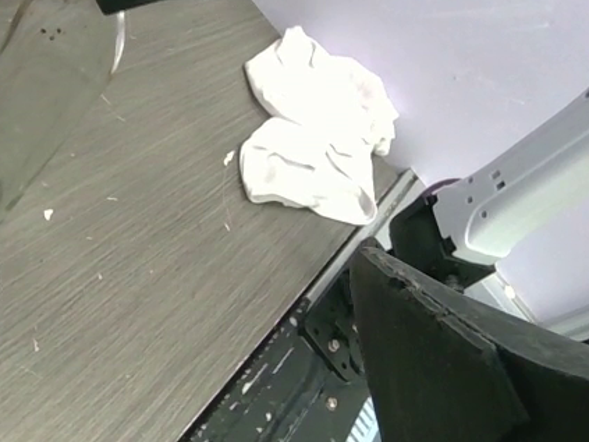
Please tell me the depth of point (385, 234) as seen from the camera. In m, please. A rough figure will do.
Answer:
I'd say 0.77 m.
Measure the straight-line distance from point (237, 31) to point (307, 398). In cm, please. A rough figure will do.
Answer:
It's about 47 cm.
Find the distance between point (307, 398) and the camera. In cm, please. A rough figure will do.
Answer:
That's 54 cm.
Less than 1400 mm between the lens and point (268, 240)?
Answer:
Yep
